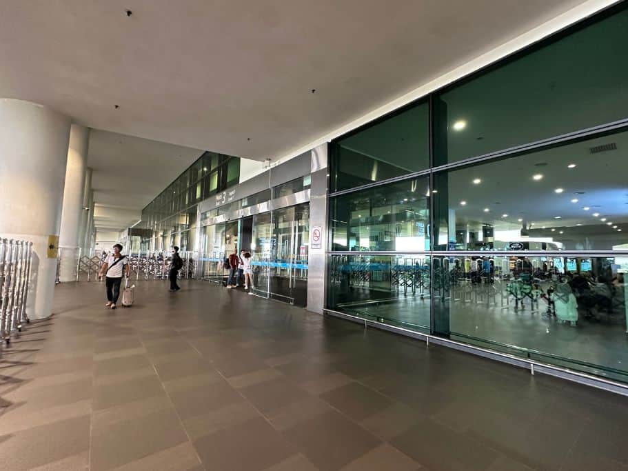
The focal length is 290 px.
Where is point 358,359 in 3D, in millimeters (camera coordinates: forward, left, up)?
(3745, -577, -1587)

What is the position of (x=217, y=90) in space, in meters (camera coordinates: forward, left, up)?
(5.15, 1.67, 2.52)

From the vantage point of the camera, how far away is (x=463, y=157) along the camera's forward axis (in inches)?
174

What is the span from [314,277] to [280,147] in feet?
12.1

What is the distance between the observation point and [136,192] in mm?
22352

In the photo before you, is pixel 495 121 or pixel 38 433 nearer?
pixel 38 433

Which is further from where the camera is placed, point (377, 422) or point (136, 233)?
point (136, 233)

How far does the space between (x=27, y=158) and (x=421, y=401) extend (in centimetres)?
740

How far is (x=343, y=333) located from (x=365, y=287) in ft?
5.10

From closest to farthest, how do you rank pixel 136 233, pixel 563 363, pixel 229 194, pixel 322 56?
1. pixel 563 363
2. pixel 322 56
3. pixel 229 194
4. pixel 136 233

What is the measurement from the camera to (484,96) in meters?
4.47

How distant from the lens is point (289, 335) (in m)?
4.81

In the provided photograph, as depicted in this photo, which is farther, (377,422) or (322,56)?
(322,56)

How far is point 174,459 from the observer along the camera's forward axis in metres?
1.83

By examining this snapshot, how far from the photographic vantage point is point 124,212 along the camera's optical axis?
32460mm

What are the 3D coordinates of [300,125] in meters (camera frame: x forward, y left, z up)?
(6.67, 0.29, 2.48)

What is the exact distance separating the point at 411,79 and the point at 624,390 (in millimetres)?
4766

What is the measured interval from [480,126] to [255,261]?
8.02 m

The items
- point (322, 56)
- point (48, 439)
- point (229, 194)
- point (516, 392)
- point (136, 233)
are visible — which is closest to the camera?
point (48, 439)

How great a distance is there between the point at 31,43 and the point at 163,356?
449cm

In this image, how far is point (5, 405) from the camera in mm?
2460

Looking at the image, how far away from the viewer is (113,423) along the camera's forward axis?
2.22m

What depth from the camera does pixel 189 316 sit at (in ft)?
19.9
